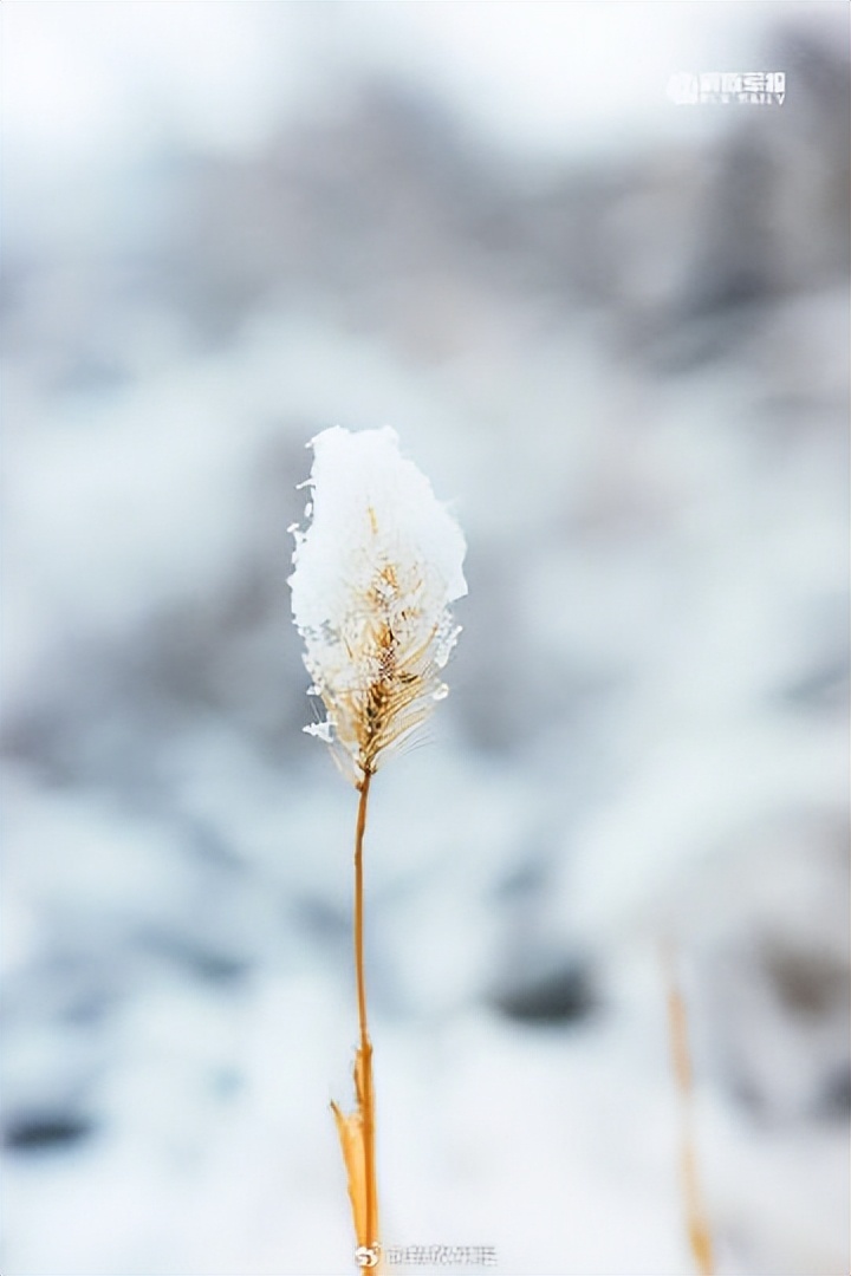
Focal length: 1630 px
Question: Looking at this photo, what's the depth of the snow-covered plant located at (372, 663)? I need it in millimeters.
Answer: 250 millimeters

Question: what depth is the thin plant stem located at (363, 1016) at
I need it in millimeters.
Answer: 255 millimeters

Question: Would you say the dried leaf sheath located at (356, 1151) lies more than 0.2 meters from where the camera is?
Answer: yes

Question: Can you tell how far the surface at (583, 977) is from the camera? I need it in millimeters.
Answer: 255 millimeters

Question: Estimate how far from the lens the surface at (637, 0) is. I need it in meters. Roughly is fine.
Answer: 0.26 meters

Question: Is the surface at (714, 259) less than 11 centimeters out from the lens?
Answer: no

